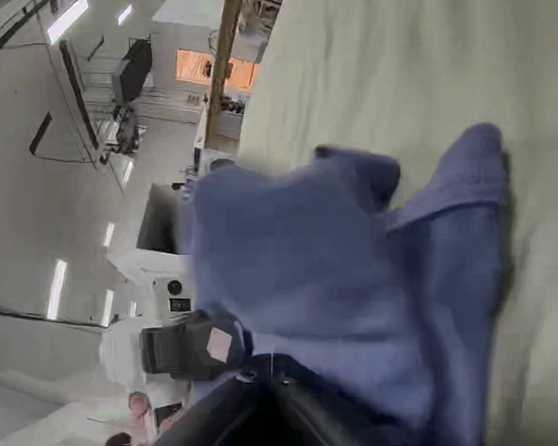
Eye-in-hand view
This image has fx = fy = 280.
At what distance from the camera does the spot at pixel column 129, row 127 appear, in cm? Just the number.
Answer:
710.3
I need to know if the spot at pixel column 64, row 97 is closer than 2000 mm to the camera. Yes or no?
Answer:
No
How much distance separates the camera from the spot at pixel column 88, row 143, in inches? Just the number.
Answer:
221.4
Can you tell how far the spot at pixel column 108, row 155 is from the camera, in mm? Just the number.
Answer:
6711
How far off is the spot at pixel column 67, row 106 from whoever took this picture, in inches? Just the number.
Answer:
181.1
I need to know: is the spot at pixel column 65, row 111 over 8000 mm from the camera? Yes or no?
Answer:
No
